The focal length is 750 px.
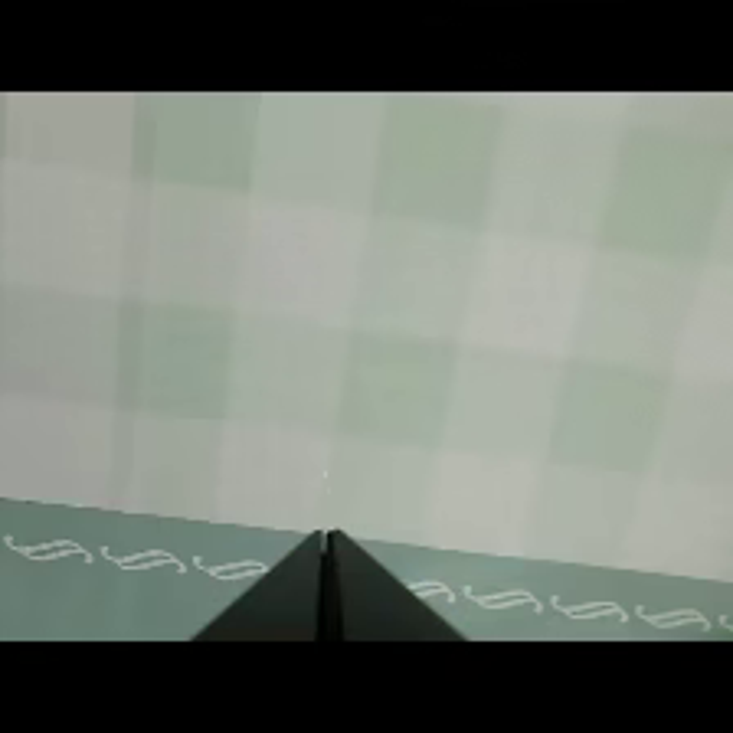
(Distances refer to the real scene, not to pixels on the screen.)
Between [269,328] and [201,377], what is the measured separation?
3.2 cm

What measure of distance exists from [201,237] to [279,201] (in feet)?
0.099

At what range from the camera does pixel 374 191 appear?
259 mm

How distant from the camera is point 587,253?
0.269 meters

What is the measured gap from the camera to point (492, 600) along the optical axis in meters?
0.315

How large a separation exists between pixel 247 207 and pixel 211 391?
6.8 centimetres

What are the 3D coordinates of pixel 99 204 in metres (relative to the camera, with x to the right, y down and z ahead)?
(-0.075, -0.069, 0.256)

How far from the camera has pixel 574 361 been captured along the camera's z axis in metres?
0.282

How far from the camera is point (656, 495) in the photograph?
30.2 centimetres

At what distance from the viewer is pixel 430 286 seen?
27.1 cm

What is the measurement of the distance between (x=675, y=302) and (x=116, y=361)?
0.677ft

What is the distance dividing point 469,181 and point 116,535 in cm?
18.9

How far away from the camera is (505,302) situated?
27.4cm

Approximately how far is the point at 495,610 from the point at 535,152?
0.600ft

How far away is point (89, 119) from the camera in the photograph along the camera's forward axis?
24.7 cm

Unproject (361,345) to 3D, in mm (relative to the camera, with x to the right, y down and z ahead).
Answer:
(16, -23, 277)

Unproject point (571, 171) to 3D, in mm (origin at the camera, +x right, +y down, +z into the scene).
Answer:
(87, -81, 259)

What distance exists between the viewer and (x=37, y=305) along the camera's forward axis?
0.266 metres
